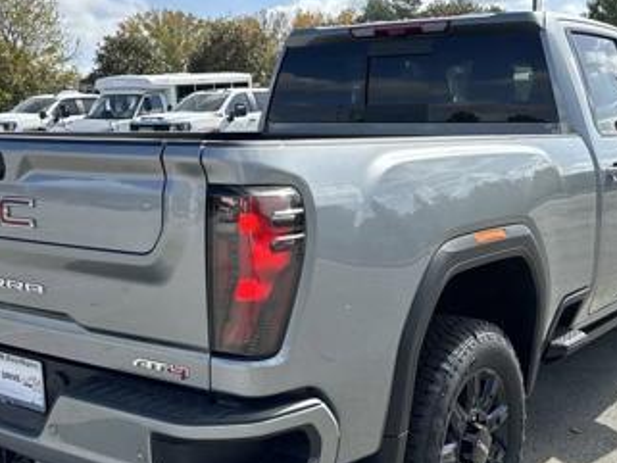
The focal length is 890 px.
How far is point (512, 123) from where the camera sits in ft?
13.1

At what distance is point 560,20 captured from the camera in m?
4.11

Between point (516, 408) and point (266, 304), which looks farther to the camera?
point (516, 408)

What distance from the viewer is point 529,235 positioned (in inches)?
128

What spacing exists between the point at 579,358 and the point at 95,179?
13.2 feet

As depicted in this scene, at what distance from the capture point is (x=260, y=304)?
2.27 m

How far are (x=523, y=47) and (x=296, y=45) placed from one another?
131 cm

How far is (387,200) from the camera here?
8.37ft

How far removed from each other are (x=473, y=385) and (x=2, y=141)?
174cm

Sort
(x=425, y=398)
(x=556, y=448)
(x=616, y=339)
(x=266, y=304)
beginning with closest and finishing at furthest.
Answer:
(x=266, y=304)
(x=425, y=398)
(x=556, y=448)
(x=616, y=339)

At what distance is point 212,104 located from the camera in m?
23.3

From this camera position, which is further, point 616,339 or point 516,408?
point 616,339

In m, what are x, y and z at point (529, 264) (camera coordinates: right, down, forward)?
(0.82, 0.12, 3.28)

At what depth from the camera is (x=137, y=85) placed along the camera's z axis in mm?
27282

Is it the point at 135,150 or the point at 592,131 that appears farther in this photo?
the point at 592,131

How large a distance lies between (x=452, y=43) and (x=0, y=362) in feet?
8.29

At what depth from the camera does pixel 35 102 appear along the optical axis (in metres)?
27.3

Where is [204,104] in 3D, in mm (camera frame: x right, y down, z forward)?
(-2711, -3313, 23383)

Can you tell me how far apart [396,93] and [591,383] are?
6.90 ft

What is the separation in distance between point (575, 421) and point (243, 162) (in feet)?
9.83

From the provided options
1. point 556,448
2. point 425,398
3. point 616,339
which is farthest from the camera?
point 616,339

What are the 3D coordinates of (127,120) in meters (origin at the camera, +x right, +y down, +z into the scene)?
(-4.65, -2.87, 23.04)

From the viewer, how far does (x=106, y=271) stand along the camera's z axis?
2459 mm
